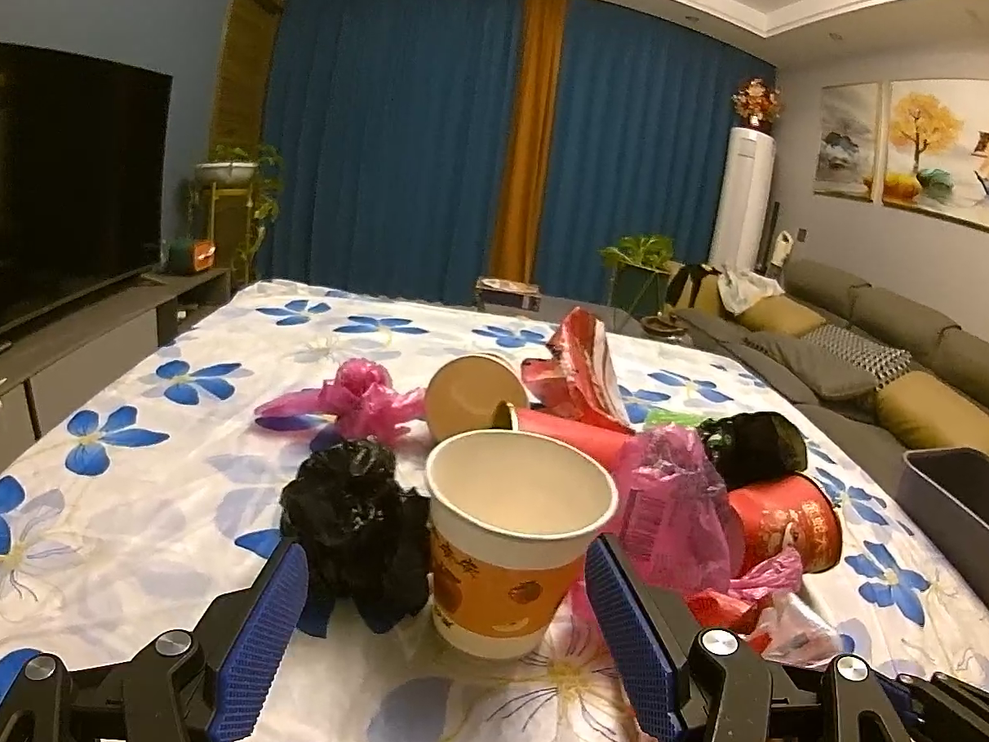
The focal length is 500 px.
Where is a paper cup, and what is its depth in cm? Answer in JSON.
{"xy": [510, 546], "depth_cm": 15.4}
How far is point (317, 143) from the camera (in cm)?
282.6
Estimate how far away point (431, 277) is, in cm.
324.2
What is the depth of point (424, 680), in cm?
17.9
